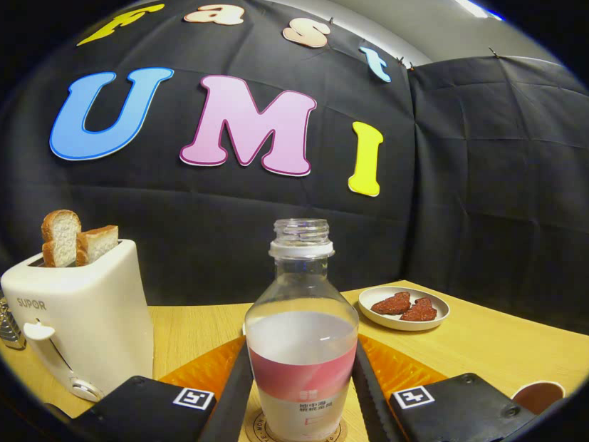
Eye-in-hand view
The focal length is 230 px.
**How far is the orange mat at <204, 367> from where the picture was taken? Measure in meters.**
0.087 meters

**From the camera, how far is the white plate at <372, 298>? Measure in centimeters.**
46.4 centimeters

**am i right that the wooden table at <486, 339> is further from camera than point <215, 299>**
nope

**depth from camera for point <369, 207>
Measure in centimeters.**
78.1 centimeters

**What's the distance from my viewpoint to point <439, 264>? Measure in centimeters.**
85.2 centimeters

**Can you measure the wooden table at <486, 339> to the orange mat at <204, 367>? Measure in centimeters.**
46.6 centimeters

